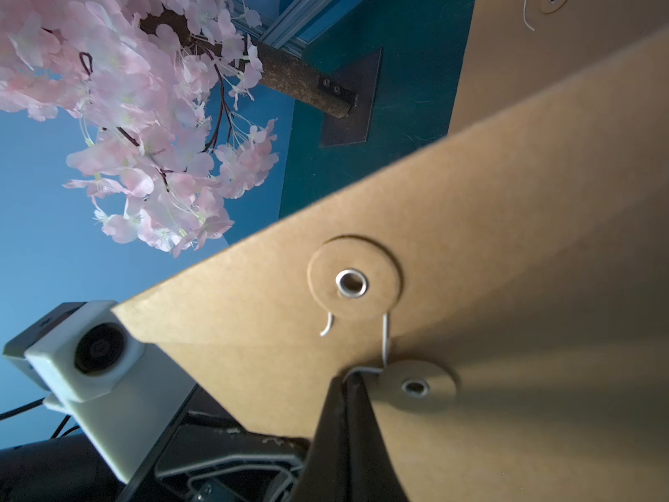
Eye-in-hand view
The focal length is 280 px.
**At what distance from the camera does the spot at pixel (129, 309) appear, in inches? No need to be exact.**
I'd say 4 in.

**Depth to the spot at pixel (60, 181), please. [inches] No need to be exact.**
Depth: 20 in.

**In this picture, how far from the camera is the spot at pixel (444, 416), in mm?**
It's about 92 mm away.

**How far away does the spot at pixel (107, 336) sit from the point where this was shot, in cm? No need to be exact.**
About 14 cm from the camera.

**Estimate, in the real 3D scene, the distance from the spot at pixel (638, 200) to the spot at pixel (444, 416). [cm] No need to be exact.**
Roughly 7 cm in a straight line.

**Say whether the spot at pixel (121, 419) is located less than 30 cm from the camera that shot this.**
Yes.

